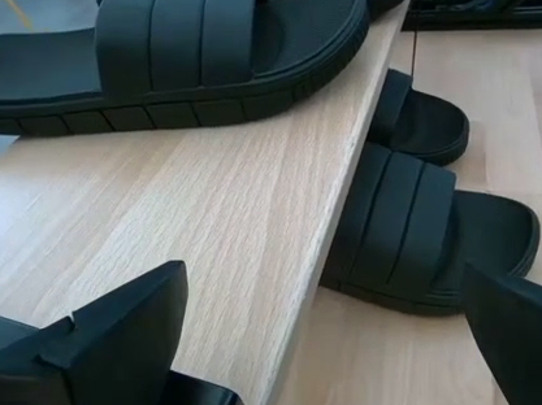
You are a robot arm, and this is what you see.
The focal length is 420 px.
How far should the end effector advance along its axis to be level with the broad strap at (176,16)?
about 0.119 m
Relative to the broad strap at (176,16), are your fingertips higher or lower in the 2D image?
lower
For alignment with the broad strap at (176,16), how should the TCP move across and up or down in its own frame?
0.061 m left / 0.071 m up
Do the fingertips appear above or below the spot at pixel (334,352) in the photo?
above
